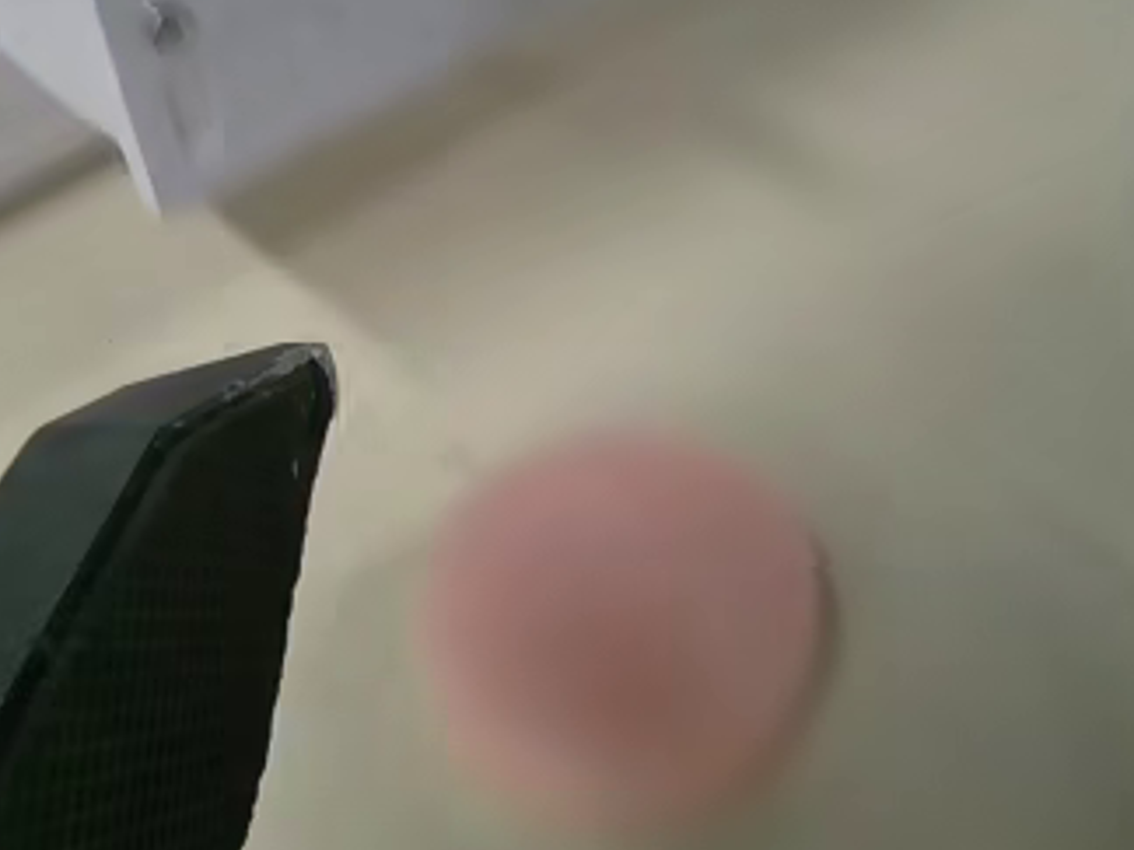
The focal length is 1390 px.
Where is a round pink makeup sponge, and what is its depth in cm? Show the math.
Pixel: (621, 634)
Opposite edges: (421, 634), (824, 634)
Apparent size = 824 - 421 = 403 px
Physical size ≈ 5.4 cm
Distance = focal length × physical size / apparent size = 1390 × 5.4 / 403 = 18.6 cm
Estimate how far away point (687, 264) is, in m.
0.244
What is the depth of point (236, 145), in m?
0.175
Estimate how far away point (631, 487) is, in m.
0.203
